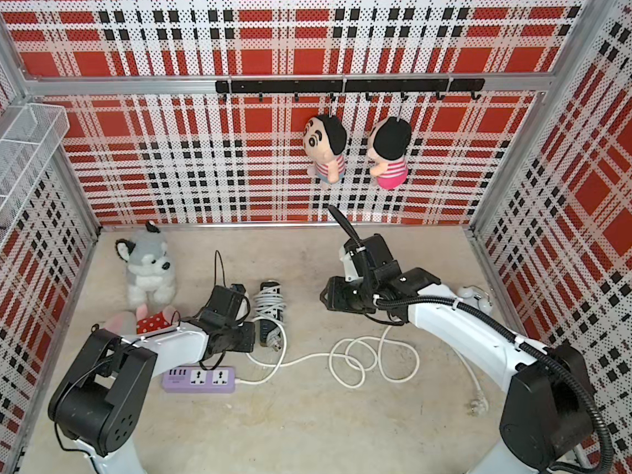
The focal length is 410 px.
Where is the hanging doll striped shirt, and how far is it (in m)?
(324, 136), 0.929 m
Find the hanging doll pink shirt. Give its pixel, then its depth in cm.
(387, 158), 98.5 cm
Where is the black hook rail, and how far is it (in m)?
(405, 86), 0.909 m
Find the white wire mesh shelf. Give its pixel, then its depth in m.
(24, 142), 0.802 m
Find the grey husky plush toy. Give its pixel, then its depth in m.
(150, 283), 0.997 m
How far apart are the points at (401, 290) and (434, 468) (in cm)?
43.4
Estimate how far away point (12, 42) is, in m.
0.85
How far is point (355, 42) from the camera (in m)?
0.87
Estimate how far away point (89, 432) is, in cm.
47.5
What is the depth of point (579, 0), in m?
0.81
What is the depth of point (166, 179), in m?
1.16
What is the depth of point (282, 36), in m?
0.85
